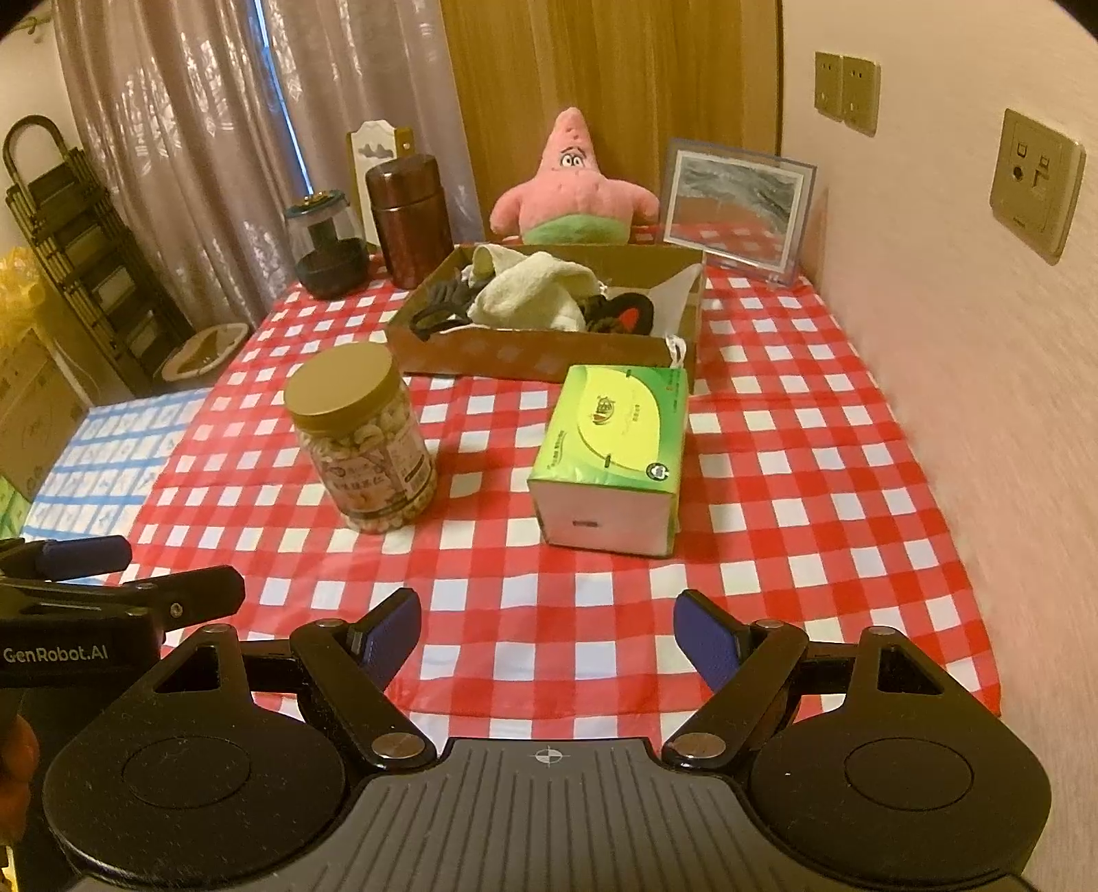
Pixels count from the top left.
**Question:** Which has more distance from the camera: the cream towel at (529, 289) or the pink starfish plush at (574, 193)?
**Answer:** the pink starfish plush

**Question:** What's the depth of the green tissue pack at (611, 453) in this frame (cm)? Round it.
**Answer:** Its depth is about 34 cm.

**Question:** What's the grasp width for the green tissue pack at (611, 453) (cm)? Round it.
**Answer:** Approximately 10 cm.

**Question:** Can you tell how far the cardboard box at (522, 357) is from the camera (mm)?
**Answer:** Around 515 mm.

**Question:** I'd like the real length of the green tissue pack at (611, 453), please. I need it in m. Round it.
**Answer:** That's around 0.14 m.

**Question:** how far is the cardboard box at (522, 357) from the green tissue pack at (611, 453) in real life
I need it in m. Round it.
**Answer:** 0.22 m

